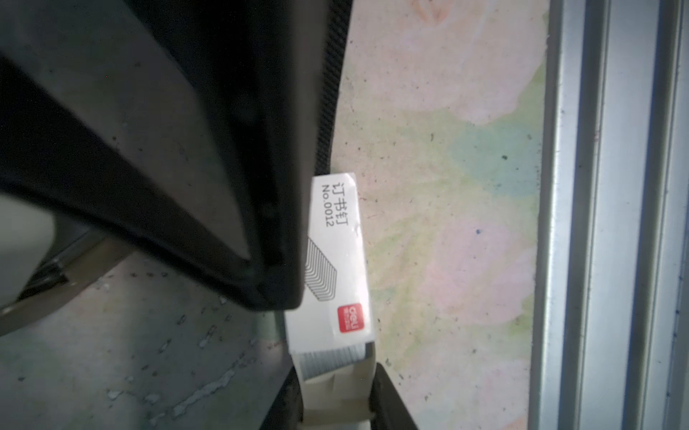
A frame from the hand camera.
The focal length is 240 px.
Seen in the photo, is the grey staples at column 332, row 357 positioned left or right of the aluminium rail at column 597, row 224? left
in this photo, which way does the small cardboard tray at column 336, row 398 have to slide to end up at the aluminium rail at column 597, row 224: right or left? right
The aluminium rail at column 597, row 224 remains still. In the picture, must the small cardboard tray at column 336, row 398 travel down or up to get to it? up
